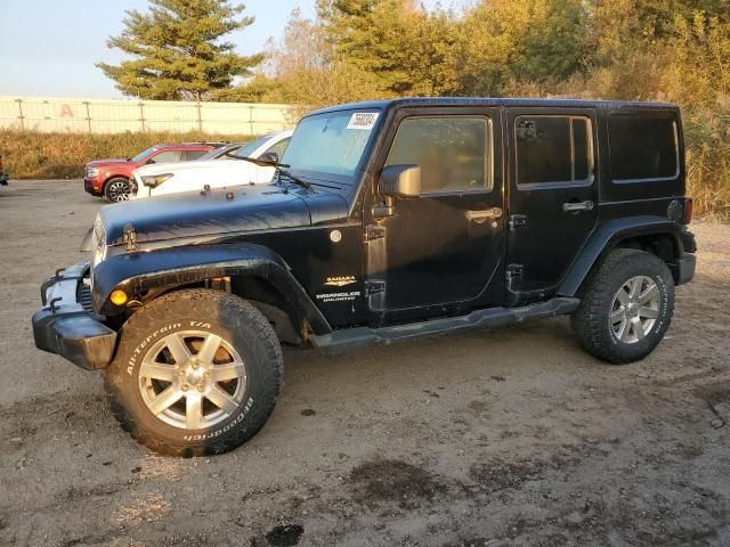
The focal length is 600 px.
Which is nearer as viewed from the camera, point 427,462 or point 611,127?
point 427,462

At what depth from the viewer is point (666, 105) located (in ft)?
15.4

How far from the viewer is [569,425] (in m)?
3.62

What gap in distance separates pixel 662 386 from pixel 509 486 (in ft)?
6.03

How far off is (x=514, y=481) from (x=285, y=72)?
5886cm

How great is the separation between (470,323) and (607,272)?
124 centimetres

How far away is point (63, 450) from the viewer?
130 inches

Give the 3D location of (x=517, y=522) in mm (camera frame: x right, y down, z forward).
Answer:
(691, 1131, 2705)

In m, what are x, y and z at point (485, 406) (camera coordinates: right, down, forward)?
(0.78, 0.87, 3.89)

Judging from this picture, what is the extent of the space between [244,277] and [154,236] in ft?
1.84

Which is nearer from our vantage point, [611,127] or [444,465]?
[444,465]

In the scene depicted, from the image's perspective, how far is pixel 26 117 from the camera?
3053 centimetres

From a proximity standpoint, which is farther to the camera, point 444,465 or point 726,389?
point 726,389

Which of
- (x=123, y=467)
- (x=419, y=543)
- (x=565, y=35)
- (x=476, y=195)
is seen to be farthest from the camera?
(x=565, y=35)

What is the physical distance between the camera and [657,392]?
409 cm

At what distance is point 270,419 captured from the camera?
12.1 ft

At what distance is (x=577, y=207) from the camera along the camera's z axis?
4281 mm

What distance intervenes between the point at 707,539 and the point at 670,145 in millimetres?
3174

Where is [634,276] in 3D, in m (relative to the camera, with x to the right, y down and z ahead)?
(2.04, 0.02, 4.52)

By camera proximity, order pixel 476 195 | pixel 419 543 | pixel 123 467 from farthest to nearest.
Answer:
pixel 476 195 → pixel 123 467 → pixel 419 543

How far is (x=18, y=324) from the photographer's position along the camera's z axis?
5.46 m

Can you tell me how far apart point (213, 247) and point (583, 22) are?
33.5 meters

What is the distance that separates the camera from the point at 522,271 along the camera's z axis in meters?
4.21
